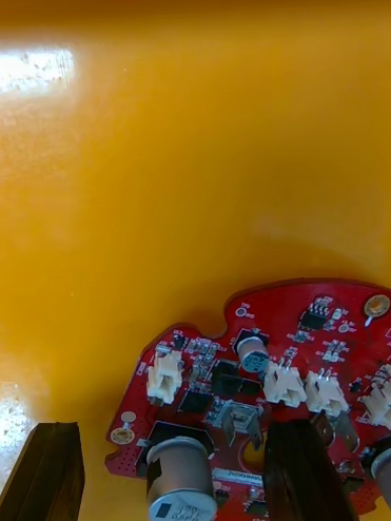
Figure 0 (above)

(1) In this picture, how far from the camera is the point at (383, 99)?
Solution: around 9.5 cm
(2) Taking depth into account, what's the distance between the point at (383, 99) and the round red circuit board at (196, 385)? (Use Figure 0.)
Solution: around 7.9 cm
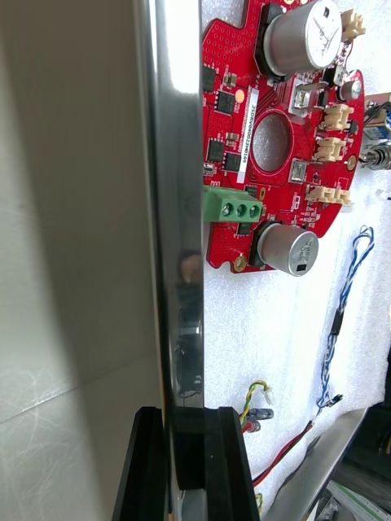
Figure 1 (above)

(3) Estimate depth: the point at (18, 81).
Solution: around 7.8 cm
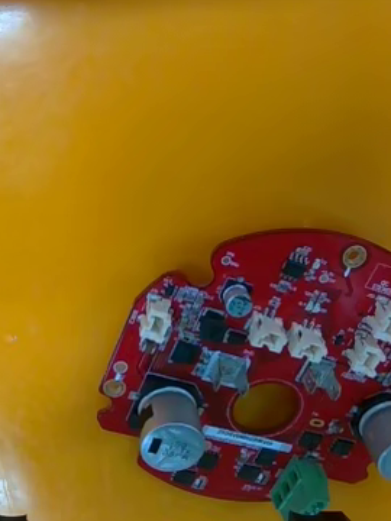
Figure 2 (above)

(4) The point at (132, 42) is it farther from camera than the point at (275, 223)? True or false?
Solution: false
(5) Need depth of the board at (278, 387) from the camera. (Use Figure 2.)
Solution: around 15.7 cm
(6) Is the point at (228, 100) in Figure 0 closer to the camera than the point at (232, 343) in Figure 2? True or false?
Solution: true
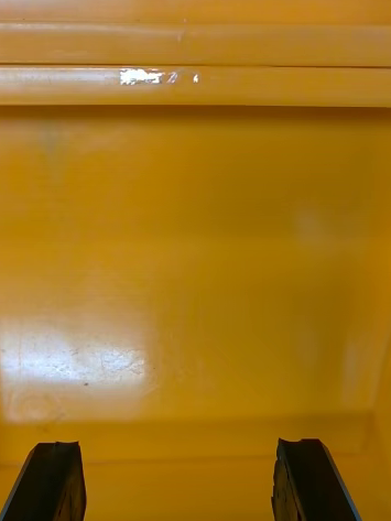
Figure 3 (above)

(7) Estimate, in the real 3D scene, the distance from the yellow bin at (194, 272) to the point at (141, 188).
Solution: around 6.3 cm
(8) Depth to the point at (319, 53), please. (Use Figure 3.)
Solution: around 17.0 cm
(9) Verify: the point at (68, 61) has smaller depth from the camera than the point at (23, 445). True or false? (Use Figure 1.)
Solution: true
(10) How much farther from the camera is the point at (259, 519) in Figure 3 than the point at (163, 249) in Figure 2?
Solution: 15.8 cm
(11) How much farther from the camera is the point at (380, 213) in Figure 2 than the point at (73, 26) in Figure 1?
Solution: 7.1 cm
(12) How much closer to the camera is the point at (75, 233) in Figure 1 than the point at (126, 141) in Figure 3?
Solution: 14.1 cm
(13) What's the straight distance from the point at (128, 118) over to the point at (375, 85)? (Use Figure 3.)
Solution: around 12.5 cm
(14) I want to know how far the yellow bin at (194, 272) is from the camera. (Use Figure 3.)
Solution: around 27.6 cm
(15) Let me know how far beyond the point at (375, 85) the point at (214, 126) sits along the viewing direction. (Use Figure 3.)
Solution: around 6.3 cm
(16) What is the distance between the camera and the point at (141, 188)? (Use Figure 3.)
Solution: around 25.2 cm
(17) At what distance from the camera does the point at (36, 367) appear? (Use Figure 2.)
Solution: around 15.0 cm
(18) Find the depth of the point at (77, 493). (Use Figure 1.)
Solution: around 13.4 cm
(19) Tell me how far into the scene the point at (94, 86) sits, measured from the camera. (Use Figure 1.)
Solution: around 9.0 cm
